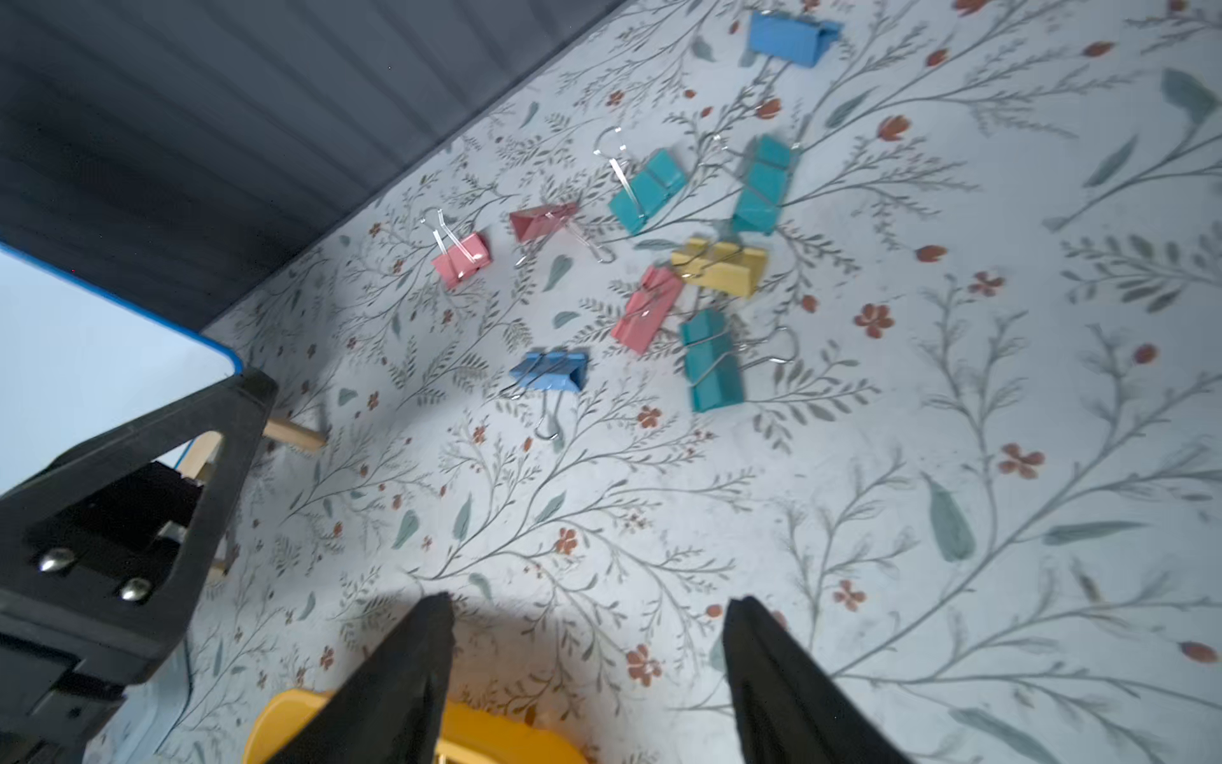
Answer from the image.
Query: To grasp the yellow clip at 723,266, what opening width is needed? No need to be exact.
Result: 3 centimeters
Query: Not the pixel distance, the real one: how far is the pink clip at 651,300 from the yellow clip at 723,266? No need to be exact.
Result: 5 centimeters
Query: please estimate depth for the pink clip at 651,300
No need to be exact.
Result: 27 centimeters
Query: Quick one: depth of the yellow clip at 723,266? No need to be exact.
Result: 25 centimeters
Query: how long the yellow clip at 723,266 is? No need to be exact.
Result: 5 centimeters
